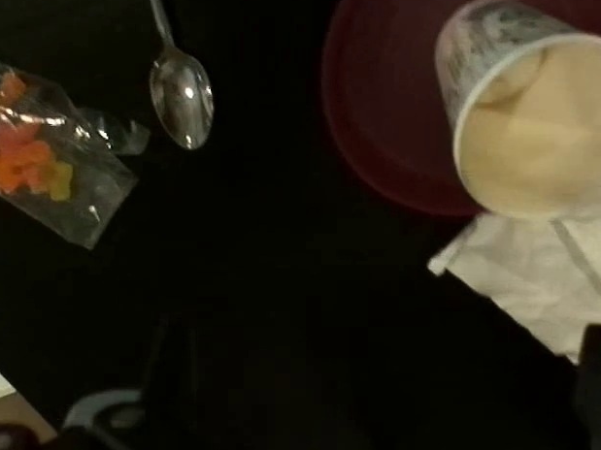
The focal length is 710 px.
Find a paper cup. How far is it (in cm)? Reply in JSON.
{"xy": [548, 86], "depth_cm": 38.2}
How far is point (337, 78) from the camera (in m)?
0.411
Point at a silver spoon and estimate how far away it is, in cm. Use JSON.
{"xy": [181, 94], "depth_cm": 41.9}
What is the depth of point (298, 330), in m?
0.531
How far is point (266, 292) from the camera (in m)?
0.511
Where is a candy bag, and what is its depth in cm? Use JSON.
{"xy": [4, 128], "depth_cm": 42.8}
